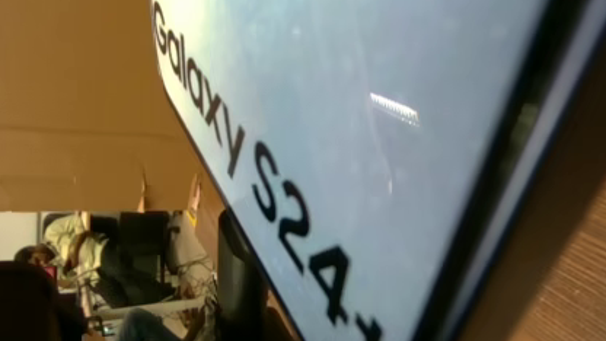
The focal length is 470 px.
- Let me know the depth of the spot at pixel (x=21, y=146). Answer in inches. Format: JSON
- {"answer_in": 29.9}
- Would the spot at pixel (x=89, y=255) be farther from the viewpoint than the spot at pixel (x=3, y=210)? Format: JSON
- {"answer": true}
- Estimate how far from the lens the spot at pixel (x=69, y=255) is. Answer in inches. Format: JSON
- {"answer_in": 143.4}
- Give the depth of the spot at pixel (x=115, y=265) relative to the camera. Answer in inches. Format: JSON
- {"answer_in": 147.6}
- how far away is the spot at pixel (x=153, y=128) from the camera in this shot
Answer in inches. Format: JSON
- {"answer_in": 33.3}
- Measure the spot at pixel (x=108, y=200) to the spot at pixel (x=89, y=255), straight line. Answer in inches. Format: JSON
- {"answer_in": 127.2}
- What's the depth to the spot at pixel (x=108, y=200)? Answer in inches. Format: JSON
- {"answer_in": 33.6}
